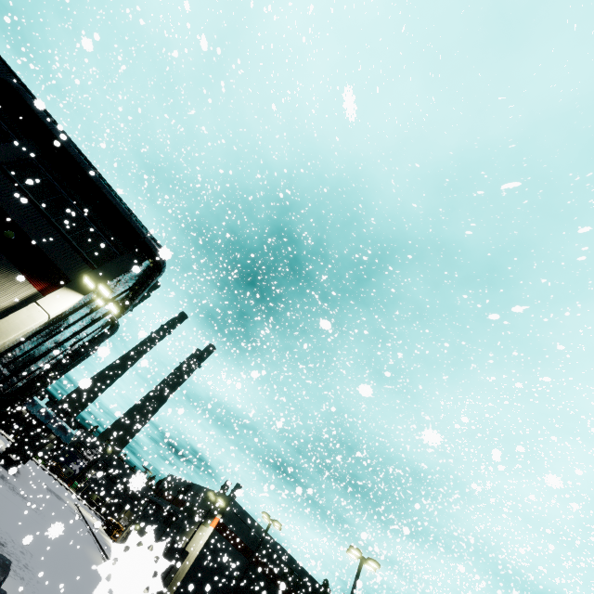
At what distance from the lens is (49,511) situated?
30.7m

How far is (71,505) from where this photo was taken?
47250 millimetres

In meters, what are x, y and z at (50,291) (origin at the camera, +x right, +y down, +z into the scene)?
(-13.10, -0.27, 15.79)

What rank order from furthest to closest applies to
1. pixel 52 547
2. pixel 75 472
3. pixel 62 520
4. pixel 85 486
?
pixel 75 472, pixel 85 486, pixel 62 520, pixel 52 547

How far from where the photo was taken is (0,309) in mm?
14328

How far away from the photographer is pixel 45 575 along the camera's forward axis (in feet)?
51.9

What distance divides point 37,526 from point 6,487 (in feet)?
20.4

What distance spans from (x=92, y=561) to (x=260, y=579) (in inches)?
798

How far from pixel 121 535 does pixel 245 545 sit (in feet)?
78.9

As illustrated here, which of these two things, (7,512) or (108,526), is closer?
(7,512)

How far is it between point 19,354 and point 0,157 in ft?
40.2

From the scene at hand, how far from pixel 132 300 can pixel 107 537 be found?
1679 inches

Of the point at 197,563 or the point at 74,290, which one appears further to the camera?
the point at 197,563

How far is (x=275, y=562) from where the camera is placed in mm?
37969

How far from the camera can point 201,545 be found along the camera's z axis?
33.3 m

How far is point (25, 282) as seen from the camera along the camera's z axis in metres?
15.2

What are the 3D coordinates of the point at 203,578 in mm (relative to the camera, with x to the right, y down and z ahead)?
(-10207, 30824, 32500)

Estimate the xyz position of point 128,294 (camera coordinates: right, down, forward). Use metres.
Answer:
(-13.41, -0.18, 23.64)

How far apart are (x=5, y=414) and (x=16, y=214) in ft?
291

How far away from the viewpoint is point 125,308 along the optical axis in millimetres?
25719

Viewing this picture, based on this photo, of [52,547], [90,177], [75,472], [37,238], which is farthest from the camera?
[75,472]

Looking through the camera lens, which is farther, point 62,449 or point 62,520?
point 62,449

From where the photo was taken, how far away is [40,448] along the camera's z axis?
1356 inches
